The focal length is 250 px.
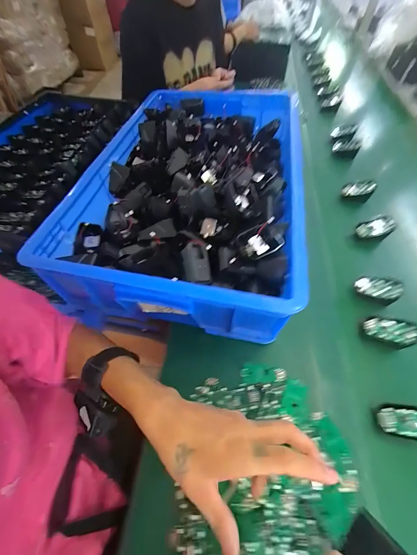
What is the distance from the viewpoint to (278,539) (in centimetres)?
26.7

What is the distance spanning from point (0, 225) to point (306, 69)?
1465 millimetres

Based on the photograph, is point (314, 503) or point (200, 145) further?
point (200, 145)

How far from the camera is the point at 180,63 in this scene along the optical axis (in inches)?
36.34

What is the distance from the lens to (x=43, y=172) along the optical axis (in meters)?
0.70

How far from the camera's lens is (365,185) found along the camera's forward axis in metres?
0.62

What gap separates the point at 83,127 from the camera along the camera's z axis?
840mm

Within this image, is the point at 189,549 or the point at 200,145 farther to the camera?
the point at 200,145

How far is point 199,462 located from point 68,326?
24.2 centimetres

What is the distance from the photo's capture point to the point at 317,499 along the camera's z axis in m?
0.29

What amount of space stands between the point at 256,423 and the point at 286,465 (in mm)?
40

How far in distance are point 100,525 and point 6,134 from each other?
1056 mm

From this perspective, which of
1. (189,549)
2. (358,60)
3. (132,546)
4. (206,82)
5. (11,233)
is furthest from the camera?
(358,60)

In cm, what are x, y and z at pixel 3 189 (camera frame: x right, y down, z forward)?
(-53.7, -23.0, 64.4)

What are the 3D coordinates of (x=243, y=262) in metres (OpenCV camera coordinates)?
(0.050, -0.021, 0.350)

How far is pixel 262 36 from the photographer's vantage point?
145.6cm

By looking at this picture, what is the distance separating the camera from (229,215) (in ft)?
1.29

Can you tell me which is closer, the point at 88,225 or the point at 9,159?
the point at 88,225

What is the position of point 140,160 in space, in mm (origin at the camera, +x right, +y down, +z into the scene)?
(-157, -270, 567)

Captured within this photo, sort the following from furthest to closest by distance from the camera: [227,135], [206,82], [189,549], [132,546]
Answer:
[206,82] → [227,135] → [132,546] → [189,549]

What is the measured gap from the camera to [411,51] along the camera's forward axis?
3.376 feet

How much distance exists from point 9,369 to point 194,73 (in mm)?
1218

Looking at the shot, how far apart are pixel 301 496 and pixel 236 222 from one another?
365mm
